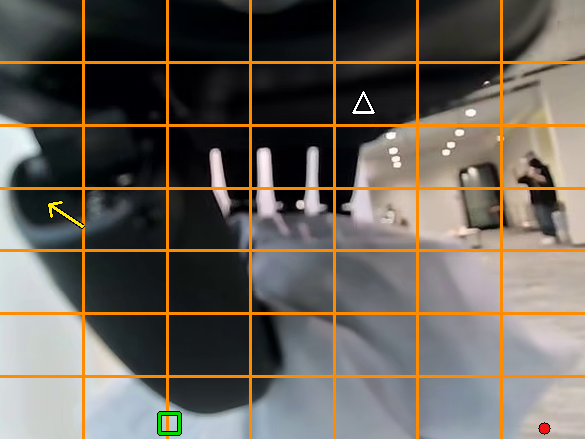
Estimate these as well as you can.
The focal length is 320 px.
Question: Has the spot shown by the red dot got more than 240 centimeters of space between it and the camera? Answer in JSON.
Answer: {"estimate": false}

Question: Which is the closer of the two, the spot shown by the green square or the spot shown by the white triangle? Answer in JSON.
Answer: {"estimate": "spot shown by the white triangle"}

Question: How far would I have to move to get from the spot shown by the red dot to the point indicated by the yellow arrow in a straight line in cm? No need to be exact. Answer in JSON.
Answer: {"estimate_cm": 164}

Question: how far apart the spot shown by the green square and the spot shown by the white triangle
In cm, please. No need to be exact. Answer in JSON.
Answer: {"estimate_cm": 11}

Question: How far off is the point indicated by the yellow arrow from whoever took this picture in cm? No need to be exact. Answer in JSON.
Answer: {"estimate_cm": 7}

